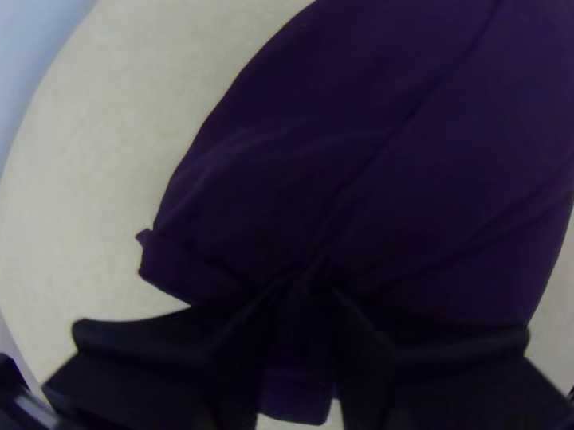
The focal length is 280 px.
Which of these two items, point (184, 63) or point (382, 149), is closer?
point (382, 149)

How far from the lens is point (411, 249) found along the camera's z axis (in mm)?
120

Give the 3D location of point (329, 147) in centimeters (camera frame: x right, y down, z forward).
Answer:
(2.0, -3.1, 12.4)

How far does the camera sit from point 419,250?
0.119 meters

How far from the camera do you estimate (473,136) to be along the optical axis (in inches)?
4.47

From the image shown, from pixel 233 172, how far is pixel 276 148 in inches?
0.91

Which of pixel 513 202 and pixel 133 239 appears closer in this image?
pixel 513 202

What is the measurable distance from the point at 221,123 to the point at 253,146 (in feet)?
0.073

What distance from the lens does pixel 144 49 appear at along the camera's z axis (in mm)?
150

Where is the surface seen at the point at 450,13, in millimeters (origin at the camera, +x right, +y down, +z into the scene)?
(94, -121, 108)

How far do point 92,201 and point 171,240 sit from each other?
75 mm

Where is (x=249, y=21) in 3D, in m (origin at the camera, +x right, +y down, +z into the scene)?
(-0.024, -0.117, 0.136)

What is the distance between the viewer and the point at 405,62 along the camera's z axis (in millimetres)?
117

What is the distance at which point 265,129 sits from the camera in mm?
127

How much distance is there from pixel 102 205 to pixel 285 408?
16.3 cm

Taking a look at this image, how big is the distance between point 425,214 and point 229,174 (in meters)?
0.095

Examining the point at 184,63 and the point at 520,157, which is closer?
the point at 520,157

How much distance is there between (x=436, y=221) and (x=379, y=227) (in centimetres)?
2.9

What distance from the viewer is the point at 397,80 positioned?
0.389 feet

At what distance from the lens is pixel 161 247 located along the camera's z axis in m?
0.140

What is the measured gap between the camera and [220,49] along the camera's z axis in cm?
13.8
